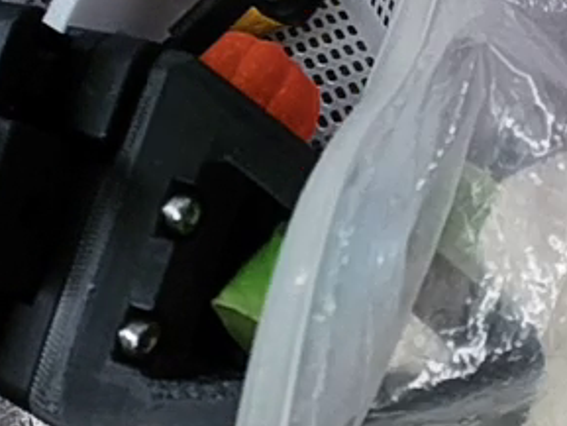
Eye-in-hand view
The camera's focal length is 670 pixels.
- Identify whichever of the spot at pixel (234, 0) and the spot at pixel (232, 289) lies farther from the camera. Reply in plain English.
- The spot at pixel (234, 0) is the more distant one.
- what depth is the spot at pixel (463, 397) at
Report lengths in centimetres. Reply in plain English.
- 9.2 cm or so.
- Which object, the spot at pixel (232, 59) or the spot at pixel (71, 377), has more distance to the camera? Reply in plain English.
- The spot at pixel (232, 59) lies farther out.
